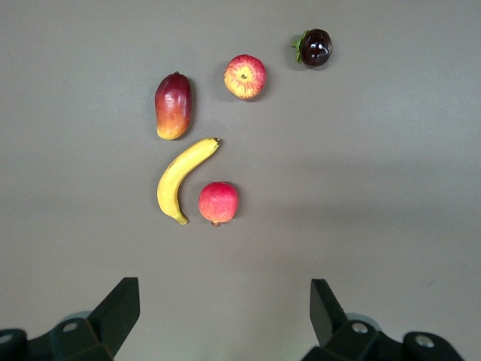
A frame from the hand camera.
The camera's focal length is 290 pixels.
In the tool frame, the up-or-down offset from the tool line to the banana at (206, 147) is 0.10 m up.
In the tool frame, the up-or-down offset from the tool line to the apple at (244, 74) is 0.22 m up.
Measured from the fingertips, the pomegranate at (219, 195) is 0.38 m away.
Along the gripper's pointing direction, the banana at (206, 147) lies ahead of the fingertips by 0.40 m.
